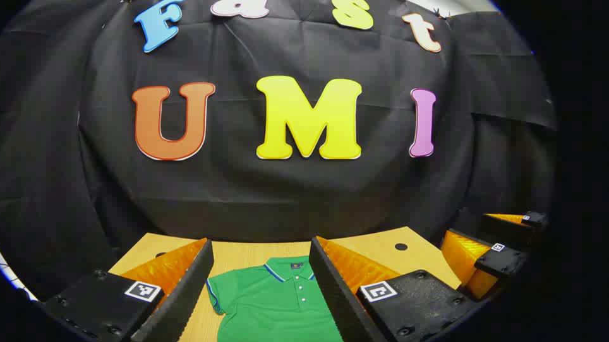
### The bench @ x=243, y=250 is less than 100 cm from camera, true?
yep

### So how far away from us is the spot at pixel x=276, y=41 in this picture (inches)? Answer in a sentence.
The estimated depth of the spot at pixel x=276, y=41 from the camera is 22.2 in.

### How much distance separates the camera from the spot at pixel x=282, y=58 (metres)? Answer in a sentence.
The distance from the camera to the spot at pixel x=282, y=58 is 0.579 m.

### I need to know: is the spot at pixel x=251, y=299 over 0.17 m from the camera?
yep

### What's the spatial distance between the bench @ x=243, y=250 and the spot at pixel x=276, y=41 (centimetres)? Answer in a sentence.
The 3D distance between the bench @ x=243, y=250 and the spot at pixel x=276, y=41 comes to 83.5 cm.

